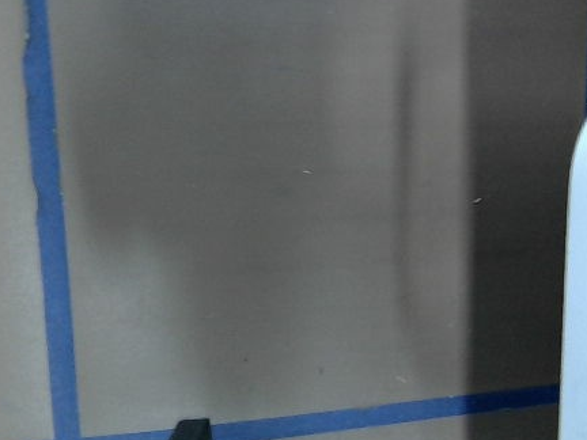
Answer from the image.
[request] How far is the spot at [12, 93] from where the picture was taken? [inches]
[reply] 9.5 inches.
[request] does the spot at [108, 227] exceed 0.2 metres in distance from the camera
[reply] Yep.
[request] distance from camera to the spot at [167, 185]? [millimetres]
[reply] 256 millimetres.
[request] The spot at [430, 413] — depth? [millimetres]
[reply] 288 millimetres.
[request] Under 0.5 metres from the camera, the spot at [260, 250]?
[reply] Yep.
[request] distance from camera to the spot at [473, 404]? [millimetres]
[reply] 292 millimetres.
